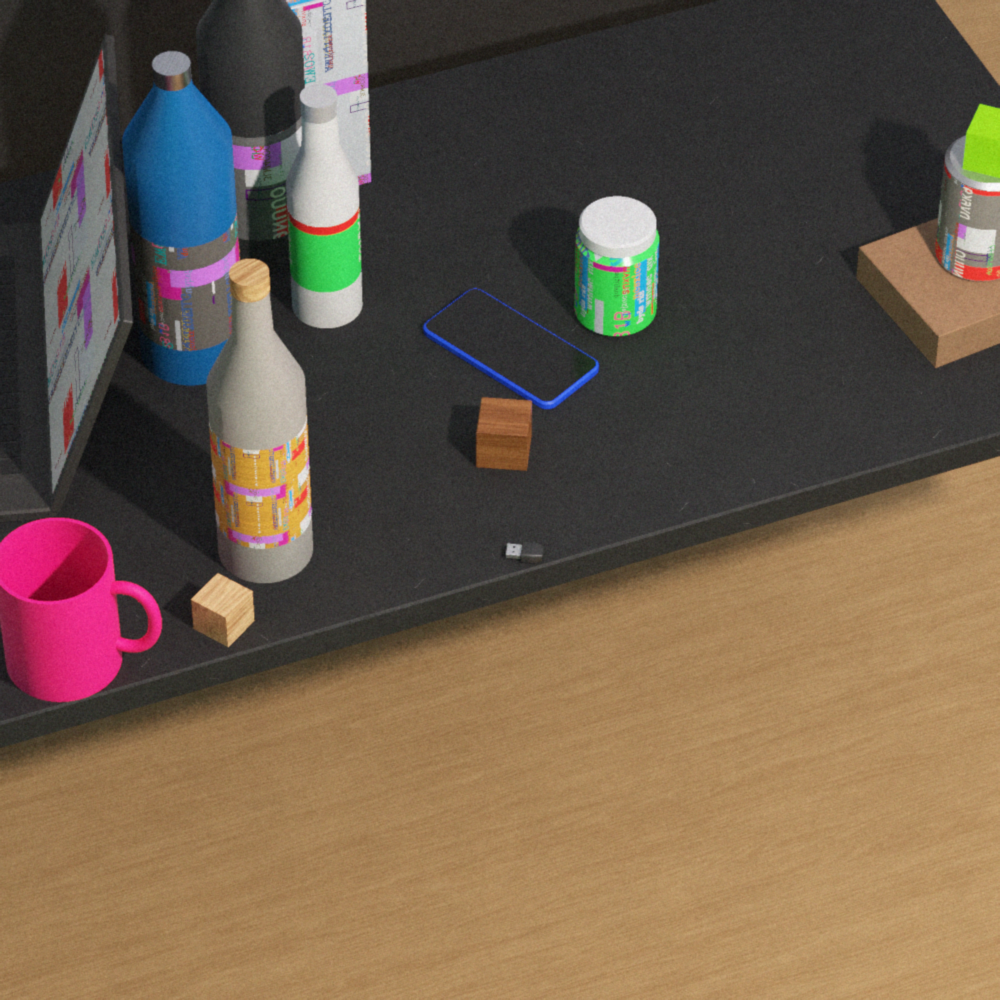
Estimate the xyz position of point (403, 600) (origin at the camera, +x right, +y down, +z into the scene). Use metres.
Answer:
(-0.077, 0.080, 3.150)

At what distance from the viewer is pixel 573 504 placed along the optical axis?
3224mm

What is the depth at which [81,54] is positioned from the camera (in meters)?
3.650

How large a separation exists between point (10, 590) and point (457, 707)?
1.253 meters

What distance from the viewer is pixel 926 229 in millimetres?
3400

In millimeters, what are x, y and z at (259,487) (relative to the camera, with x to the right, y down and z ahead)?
(-187, -10, 3084)

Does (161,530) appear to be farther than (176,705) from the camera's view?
No

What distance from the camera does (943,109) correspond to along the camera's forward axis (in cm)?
356.8

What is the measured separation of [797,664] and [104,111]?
4.208 ft

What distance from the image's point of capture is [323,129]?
10.600ft

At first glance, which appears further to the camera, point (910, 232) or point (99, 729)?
point (99, 729)

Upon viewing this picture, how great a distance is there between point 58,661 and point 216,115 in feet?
1.522

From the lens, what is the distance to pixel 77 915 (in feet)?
13.160

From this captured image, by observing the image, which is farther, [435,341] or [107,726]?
[107,726]

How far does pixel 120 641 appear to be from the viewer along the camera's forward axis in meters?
3.077

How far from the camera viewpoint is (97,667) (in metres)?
3.064

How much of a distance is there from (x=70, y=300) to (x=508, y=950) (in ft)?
3.327
